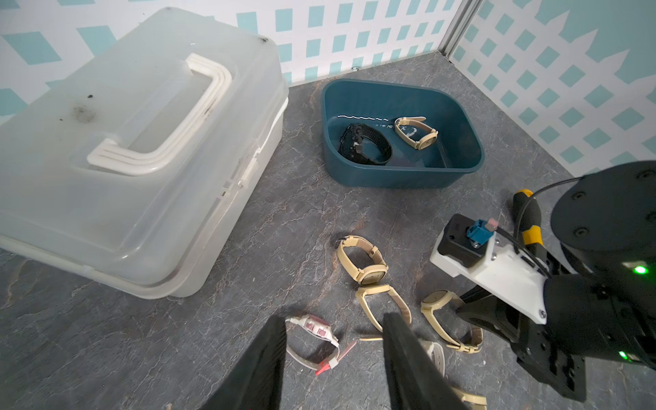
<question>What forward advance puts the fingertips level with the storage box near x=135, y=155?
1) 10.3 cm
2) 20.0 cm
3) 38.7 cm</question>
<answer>1</answer>
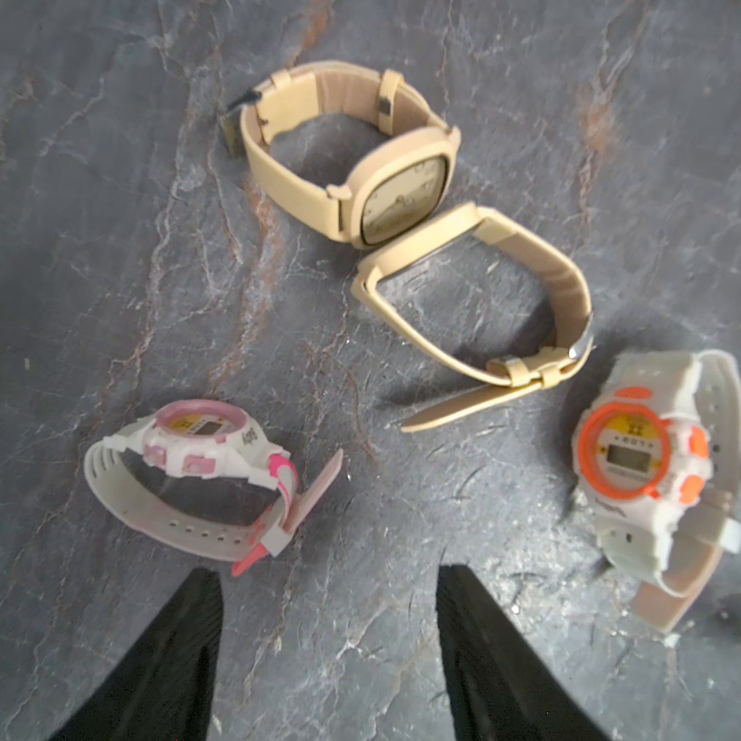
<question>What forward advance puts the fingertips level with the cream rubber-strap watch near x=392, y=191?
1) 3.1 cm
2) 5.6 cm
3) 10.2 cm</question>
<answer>2</answer>
